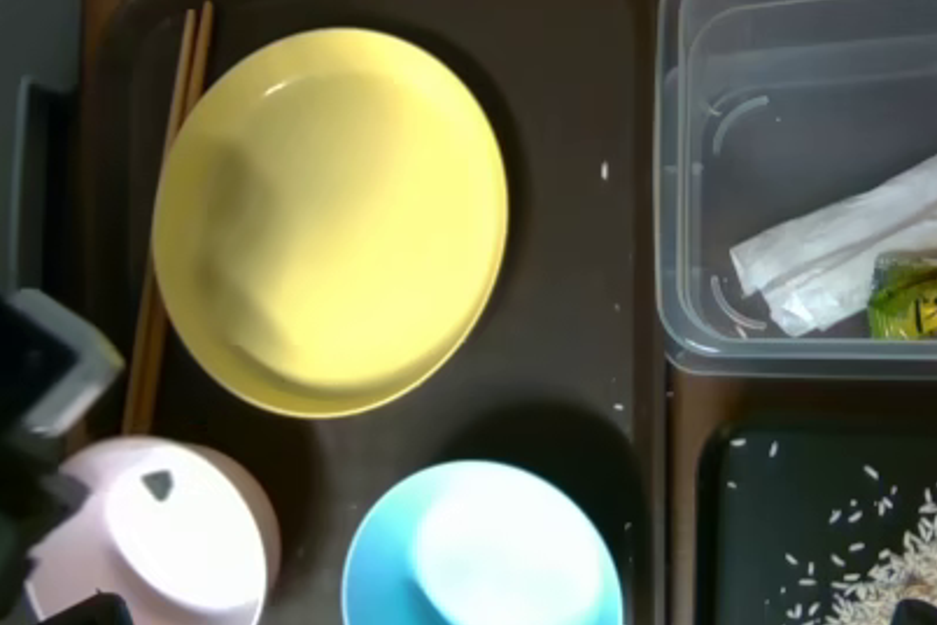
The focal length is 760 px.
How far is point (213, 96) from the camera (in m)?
0.377
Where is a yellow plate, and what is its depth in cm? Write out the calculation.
Pixel: (332, 183)
Opposite edges: (295, 413), (365, 32)
Span in the image = sqrt((365 - 295)**2 + (413 - 32)**2) = 387 px
True span ~ 18.9 cm
Distance from the camera = focal length * true span / span in the image = 760 * 18.9 / 387 = 37.1 cm
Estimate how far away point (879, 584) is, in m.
0.315
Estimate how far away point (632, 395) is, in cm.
34.1
